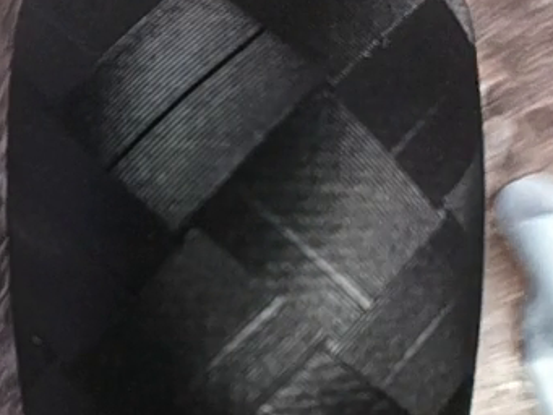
### how far away is the spot at pixel x=513, y=42 from the camera in this shot
about 13.4 centimetres

### How far from the camera would you say the spot at pixel x=334, y=281 is?
about 6.1 centimetres

### For this image, determine the depth of the spot at pixel x=302, y=268.
about 6.1 centimetres

